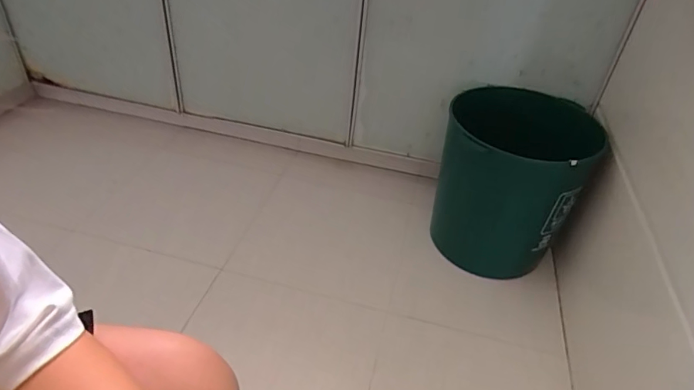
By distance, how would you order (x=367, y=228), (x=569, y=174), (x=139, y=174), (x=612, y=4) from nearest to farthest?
(x=569, y=174)
(x=612, y=4)
(x=367, y=228)
(x=139, y=174)

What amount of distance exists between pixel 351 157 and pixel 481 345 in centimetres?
51.4

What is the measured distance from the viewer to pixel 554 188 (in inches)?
28.35

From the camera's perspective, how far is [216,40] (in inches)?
38.41

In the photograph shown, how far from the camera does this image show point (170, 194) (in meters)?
1.161

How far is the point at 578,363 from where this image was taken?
866 millimetres

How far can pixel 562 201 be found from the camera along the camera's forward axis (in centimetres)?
75.3

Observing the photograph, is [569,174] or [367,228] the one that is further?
[367,228]

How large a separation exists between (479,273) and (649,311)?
284mm

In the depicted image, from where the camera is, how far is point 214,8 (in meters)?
0.937

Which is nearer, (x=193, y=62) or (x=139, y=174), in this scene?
(x=193, y=62)

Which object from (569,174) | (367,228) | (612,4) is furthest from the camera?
(367,228)

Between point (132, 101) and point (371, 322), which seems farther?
point (132, 101)

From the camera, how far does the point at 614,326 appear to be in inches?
33.23

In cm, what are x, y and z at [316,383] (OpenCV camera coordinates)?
(-4.5, 27.6, 68.4)

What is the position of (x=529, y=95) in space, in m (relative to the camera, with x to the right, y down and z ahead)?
(0.343, -0.187, 0.876)

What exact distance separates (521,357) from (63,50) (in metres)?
1.125

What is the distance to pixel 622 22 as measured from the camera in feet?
2.611

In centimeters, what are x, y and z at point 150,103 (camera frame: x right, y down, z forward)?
(-46.3, -21.6, 109.6)

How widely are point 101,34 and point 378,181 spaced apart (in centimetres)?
68.9

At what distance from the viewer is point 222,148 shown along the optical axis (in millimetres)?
1130

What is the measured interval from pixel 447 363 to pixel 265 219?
1.755 ft

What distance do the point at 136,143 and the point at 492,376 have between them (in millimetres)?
950
